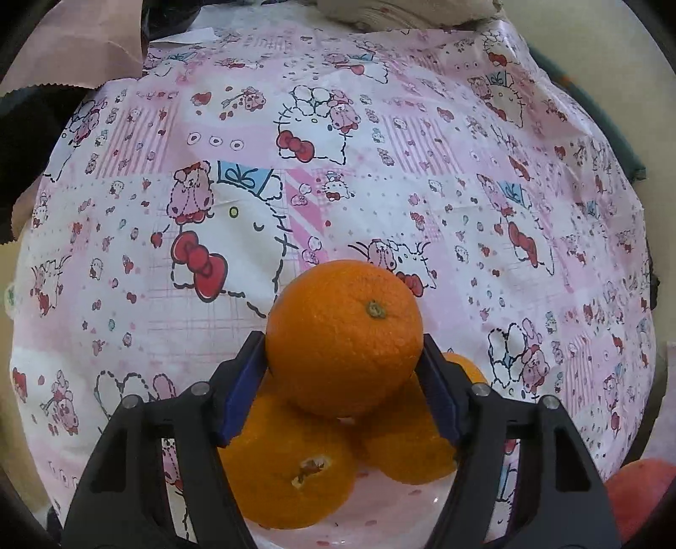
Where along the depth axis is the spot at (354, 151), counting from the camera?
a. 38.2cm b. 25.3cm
b

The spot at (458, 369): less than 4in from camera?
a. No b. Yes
b

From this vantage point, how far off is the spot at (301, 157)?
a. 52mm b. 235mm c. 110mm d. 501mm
b

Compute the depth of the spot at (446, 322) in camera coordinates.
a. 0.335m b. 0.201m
b

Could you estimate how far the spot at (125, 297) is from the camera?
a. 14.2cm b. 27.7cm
a

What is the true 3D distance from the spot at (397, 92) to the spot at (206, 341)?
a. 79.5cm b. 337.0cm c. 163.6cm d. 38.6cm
d

